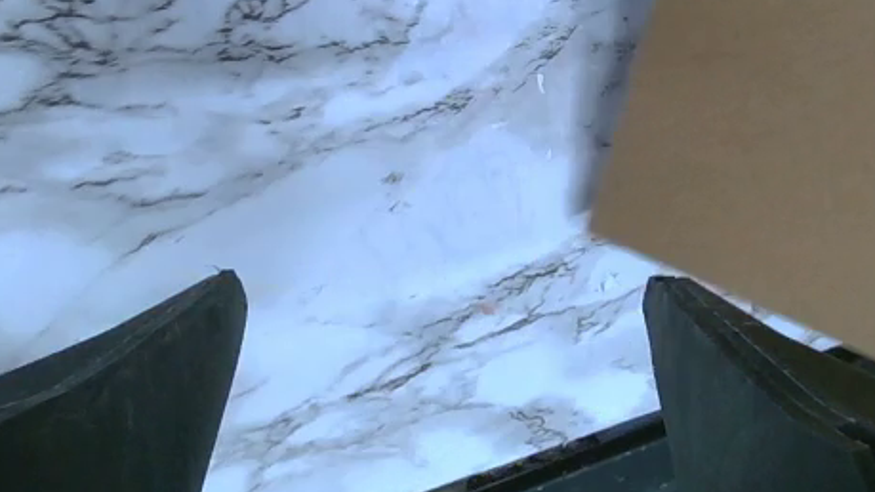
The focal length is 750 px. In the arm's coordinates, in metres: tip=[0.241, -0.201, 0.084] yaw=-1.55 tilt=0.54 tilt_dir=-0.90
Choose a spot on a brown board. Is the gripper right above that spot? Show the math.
Brown board: pixel (851, 143)
Going straight down, the gripper lands at: (346, 148)
Gap right in the picture ≈ 0.114 m
Gap up in the picture ≈ 0.007 m
Picture right, in the arm's axes = (cos(yaw), sin(yaw)) = (cos(-1.55), sin(-1.55)) = (0.021, -1.000)
Picture up, in the arm's axes = (-sin(yaw), cos(yaw)) = (1.000, 0.021)
Move = gap right × picture right + gap up × picture up = 0.114 × (0.021, -1.000) + 0.007 × (1.000, 0.021) = (0.009, -0.114) m
Goal = tip + move = (0.241, -0.201) + (0.009, -0.114) = (0.250, -0.315) m
Length of the move = √(0.009² + (-0.114)²) = 0.114 m
Lined up (within 0.02 m)? 0.114 ≥ 0.02, so no
